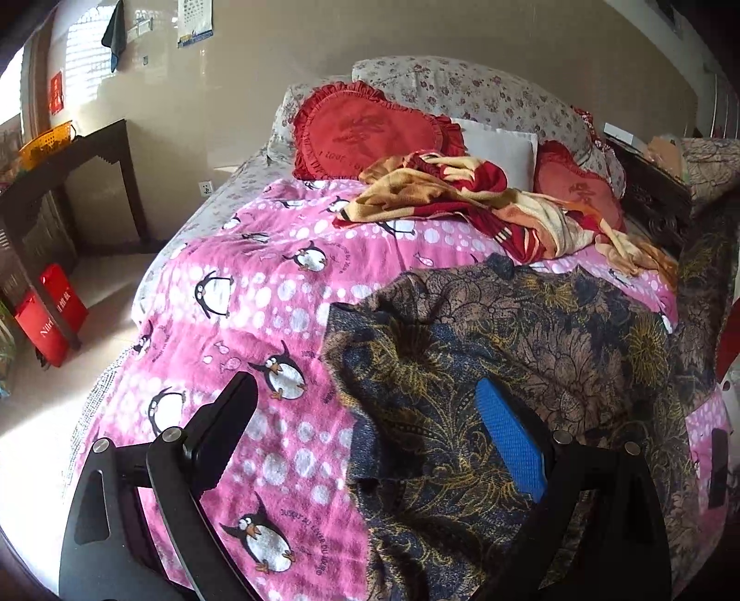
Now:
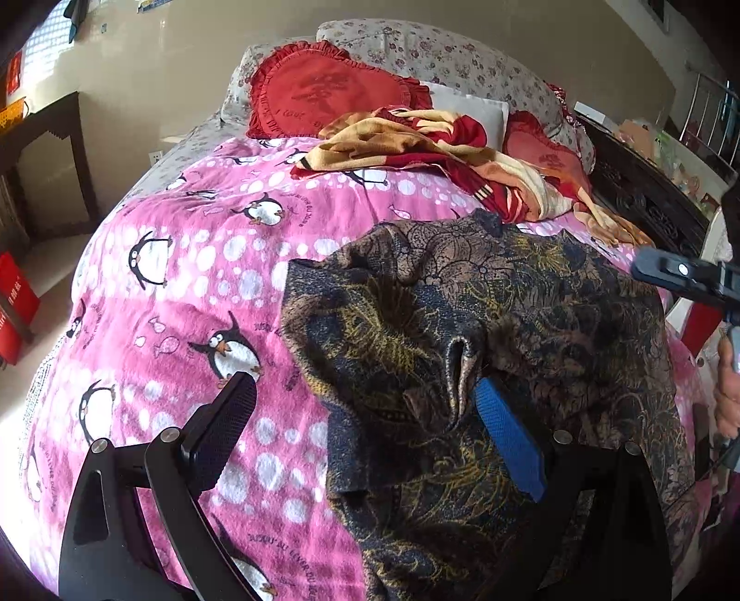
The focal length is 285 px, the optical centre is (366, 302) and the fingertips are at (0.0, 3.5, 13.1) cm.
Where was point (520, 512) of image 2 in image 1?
[508, 518]
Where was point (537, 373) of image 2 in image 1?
[536, 398]
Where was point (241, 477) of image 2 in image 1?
[282, 465]
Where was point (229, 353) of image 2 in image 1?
[280, 372]
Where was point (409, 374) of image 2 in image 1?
[422, 395]
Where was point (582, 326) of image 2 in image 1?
[586, 358]
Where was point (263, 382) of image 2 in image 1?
[306, 396]
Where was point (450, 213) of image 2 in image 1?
[469, 259]
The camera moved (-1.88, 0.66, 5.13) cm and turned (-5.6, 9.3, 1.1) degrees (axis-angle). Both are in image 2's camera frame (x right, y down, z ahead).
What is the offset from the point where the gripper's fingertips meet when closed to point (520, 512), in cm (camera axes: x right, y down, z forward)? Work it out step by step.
Same point in image 1: (508, 518)
Lens distortion: large, but it mostly cancels out here
With the camera's turn undone = (508, 518) rotated by (5.6, -9.3, -1.1) degrees = (451, 464)
Disparity in x = 451 - 520 = -69 px
Pixels from centre = 451 - 366 = 85 px
Depth = (focal length * move right - pixels from centre * move ahead) / disparity = (285 * (-1.88) - 85 * 5.13) / (-69) = (-535.8 - 436.05) / (-69) = -971.85 / (-69) = 14.1 cm
Right of the camera ~ 11.1 cm
Down from the camera ~ 15.2 cm
From the fingertips = (right, down, depth) - fingertips = (11.1, 15.2, 14.1) - (0.0, 3.5, 13.1) = (11.1, 11.7, 1.0) cm
Would closing now pinch that exact spot? no
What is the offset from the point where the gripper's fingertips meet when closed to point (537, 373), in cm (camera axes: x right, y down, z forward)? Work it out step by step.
Same point in image 1: (536, 398)
Lens distortion: large, but it mostly cancels out here
With the camera's turn undone = (536, 398) rotated by (5.6, -9.3, -1.1) degrees = (476, 359)
Disparity in x = 476 - 537 = -61 px
Pixels from centre = 476 - 366 = 110 px
Depth = (focal length * move right - pixels from centre * move ahead) / disparity = (285 * (-1.88) - 110 * 5.13) / (-61) = (-535.8 - 564.3) / (-61) = -1100.1 / (-61) = 18.0 cm
Right of the camera ~ 12.7 cm
Down from the camera ~ 5.3 cm
From the fingertips = (right, down, depth) - fingertips = (12.7, 5.3, 18.0) - (0.0, 3.5, 13.1) = (12.7, 1.8, 4.9) cm
Would closing now pinch that exact spot? no
